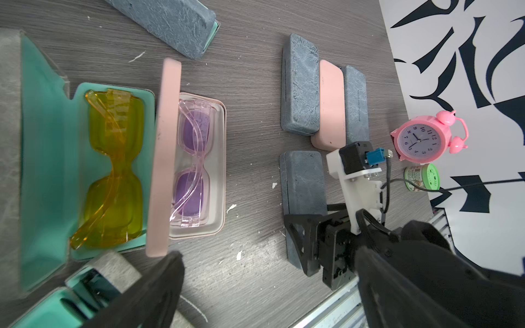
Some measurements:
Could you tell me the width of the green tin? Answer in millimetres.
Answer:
approximately 79 mm
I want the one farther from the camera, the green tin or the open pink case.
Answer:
the green tin
